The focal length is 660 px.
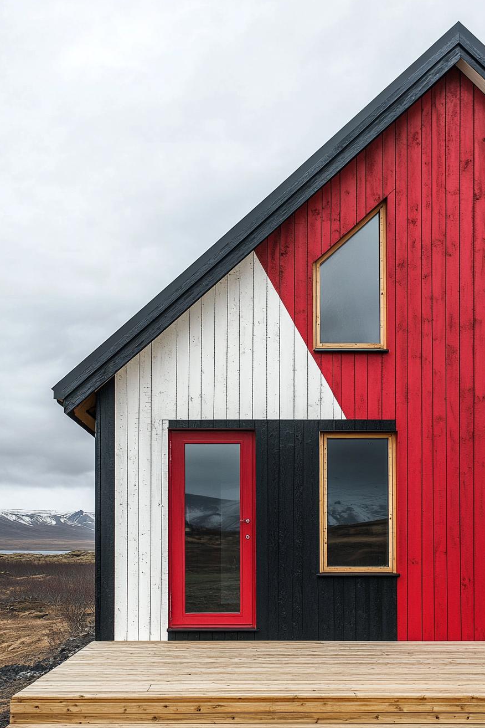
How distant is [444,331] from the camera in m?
6.69

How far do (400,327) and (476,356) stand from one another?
83 cm

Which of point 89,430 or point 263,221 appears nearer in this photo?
point 263,221

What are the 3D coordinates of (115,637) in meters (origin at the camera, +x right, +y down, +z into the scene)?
(-1.21, 2.62, 6.29)

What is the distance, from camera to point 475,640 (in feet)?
21.0

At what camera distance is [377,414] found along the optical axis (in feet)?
21.6

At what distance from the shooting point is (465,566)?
6446 mm

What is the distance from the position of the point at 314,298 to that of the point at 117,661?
12.5 ft

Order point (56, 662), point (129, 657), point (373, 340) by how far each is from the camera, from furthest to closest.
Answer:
point (56, 662)
point (373, 340)
point (129, 657)

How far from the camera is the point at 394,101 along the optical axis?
6.35m

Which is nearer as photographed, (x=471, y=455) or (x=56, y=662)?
(x=471, y=455)

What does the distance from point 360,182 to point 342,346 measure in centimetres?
170

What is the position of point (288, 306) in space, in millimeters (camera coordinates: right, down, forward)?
(467, -579, 6633)

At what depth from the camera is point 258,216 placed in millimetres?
6183

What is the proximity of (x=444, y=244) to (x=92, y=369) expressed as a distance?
12.3 ft

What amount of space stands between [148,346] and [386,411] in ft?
8.09

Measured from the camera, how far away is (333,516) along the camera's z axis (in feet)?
21.2

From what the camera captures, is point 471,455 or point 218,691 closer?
point 218,691

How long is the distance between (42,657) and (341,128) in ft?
33.4

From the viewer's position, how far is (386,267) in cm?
672

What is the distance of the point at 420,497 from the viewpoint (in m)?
6.50

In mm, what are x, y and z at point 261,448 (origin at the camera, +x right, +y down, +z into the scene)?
(184, 836, 6497)

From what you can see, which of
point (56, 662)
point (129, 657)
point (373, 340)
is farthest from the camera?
point (56, 662)
